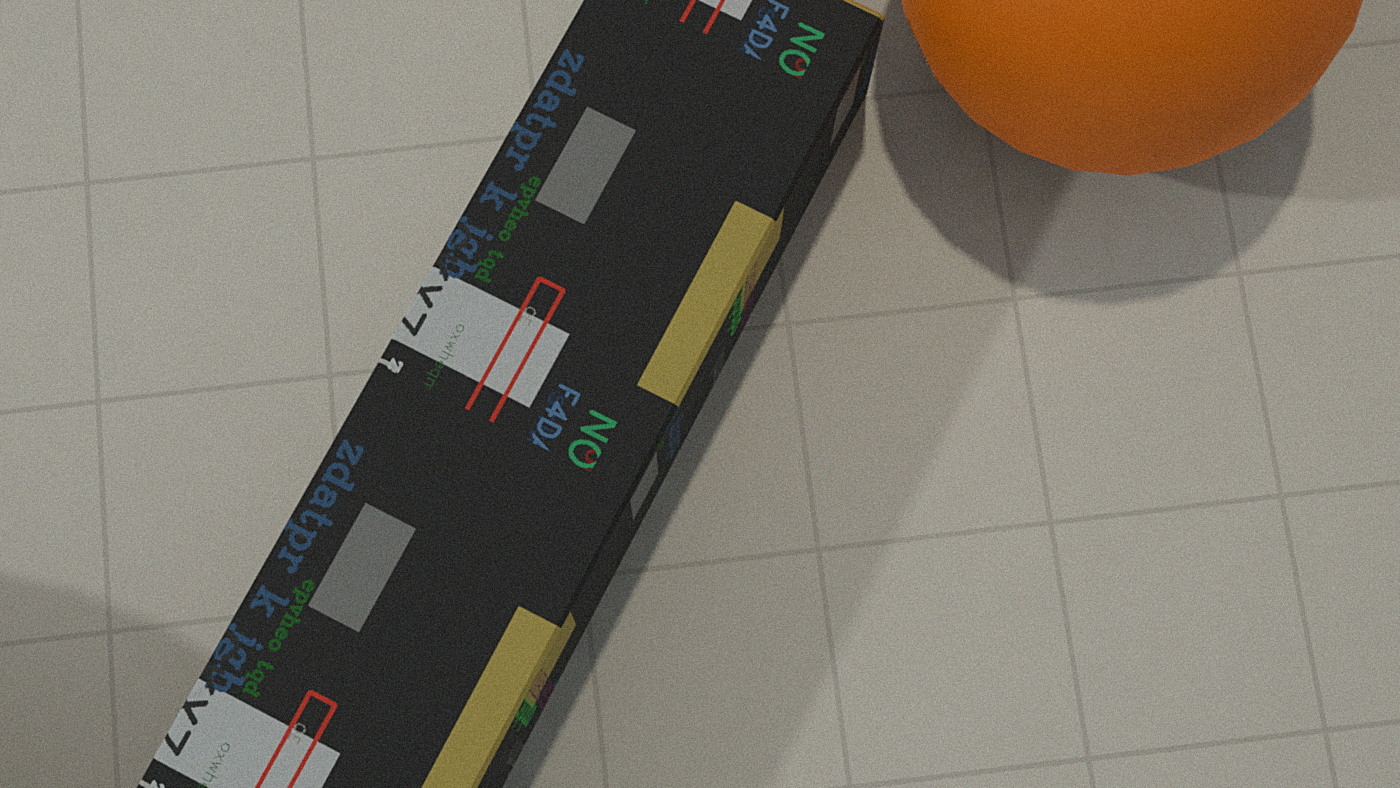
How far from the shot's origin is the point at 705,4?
0.345 metres

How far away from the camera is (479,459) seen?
1.071ft

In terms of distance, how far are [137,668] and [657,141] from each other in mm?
129

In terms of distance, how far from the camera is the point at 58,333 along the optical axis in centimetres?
36.9

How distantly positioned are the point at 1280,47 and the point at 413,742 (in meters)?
0.175

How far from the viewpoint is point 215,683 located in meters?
0.318

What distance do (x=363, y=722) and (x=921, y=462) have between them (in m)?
0.111

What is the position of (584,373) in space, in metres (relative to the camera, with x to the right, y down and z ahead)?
(-0.019, -0.003, 0.330)

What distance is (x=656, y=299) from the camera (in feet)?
1.093

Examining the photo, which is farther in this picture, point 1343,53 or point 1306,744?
point 1343,53

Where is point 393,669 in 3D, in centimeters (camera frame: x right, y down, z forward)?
(-4.8, 4.3, 31.9)

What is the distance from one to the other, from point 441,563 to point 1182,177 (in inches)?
6.20

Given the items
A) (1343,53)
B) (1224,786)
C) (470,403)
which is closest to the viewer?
(470,403)

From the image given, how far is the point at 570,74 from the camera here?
1.123 feet

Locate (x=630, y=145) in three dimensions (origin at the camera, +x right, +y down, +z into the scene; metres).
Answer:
(-0.012, -0.042, 0.339)

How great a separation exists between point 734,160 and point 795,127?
12 millimetres

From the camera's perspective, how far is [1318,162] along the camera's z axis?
379mm

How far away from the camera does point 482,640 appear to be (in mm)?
320

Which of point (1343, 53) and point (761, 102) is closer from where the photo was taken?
point (761, 102)

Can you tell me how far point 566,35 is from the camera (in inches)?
13.55

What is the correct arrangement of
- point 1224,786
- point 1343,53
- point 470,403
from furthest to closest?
point 1343,53 > point 1224,786 > point 470,403

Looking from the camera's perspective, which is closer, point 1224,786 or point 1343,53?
point 1224,786

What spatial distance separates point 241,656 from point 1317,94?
0.221m
